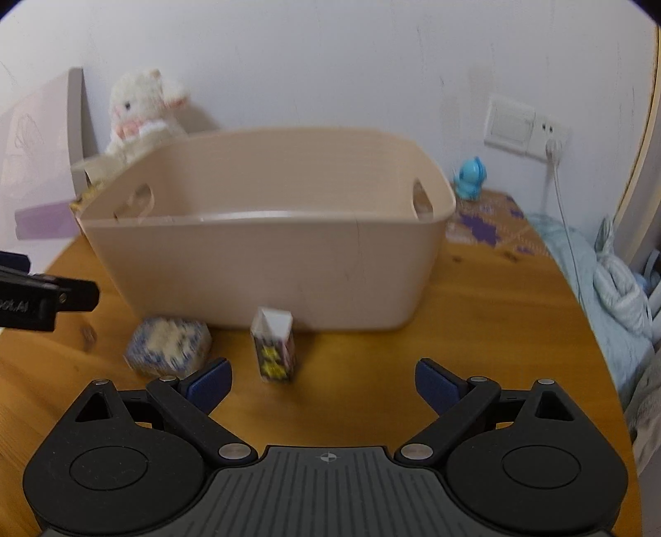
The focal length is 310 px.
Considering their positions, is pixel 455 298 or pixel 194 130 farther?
pixel 194 130

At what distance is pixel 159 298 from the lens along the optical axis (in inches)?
8.61

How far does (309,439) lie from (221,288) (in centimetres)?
11.9

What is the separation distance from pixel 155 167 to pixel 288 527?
367 mm

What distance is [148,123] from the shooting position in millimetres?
361

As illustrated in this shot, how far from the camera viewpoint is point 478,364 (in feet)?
0.767

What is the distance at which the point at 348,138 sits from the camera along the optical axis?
1.022ft

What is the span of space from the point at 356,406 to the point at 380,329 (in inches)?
2.88

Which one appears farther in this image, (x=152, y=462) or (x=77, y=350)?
(x=77, y=350)

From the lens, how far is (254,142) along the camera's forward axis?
1.032ft

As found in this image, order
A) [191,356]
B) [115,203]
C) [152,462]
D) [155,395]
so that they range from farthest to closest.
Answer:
1. [115,203]
2. [191,356]
3. [155,395]
4. [152,462]

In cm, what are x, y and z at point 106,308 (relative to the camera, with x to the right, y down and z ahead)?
(-23.9, 1.9, 26.5)

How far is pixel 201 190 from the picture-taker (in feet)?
1.149

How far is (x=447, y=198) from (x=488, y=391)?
0.157 metres

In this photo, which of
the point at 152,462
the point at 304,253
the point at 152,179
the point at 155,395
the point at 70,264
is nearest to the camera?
the point at 152,462

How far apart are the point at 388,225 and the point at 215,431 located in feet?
0.450

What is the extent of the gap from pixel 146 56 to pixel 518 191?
74.2 centimetres

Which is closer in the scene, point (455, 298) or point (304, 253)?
point (304, 253)

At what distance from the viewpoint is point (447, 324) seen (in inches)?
10.44

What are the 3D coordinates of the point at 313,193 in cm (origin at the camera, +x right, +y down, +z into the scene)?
(-2.0, -11.6, 35.7)

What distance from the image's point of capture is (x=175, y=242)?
6.76 inches

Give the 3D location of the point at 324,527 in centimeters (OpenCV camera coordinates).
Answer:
(-0.1, 3.7, 3.8)

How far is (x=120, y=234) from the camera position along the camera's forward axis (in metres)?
0.168
